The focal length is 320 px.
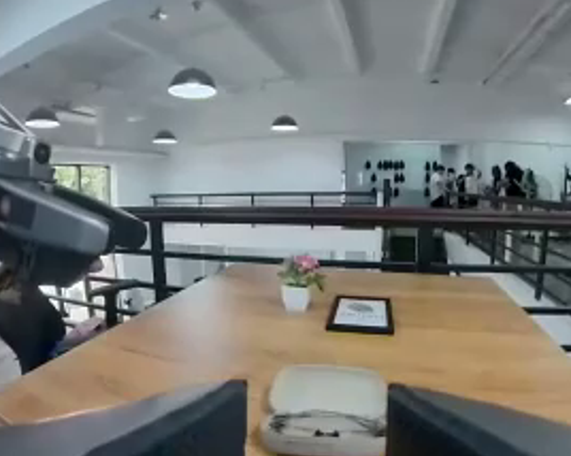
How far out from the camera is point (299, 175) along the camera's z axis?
647.8 cm

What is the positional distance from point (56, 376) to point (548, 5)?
17.096ft

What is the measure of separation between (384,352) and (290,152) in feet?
20.059

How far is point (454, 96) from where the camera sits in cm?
532.6

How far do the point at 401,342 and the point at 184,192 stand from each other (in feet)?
23.437

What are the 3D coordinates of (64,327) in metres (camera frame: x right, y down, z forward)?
(-0.976, 0.427, 1.257)

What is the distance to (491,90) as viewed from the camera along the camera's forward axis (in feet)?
16.688

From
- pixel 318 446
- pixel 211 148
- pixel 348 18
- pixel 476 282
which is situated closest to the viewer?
pixel 318 446

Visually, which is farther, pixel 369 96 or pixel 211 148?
pixel 211 148

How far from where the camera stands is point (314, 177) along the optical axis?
639.7cm

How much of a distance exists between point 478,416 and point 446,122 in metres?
6.485

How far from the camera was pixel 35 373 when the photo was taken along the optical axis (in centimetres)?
48.8

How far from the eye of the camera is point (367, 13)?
3967mm

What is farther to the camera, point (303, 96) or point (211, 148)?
point (211, 148)

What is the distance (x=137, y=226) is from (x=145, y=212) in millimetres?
1428

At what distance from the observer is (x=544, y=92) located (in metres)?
4.750

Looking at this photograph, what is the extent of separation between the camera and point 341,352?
0.599 m

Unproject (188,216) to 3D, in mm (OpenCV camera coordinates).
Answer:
(-449, -55, 1477)

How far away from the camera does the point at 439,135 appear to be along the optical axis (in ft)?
18.190

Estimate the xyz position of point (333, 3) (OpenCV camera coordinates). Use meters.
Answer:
(0.573, -2.927, 3.684)

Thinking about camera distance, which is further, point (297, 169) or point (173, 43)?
point (297, 169)

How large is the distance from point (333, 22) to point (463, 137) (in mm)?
3182

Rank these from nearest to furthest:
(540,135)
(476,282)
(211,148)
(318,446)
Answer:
(318,446) < (476,282) < (540,135) < (211,148)
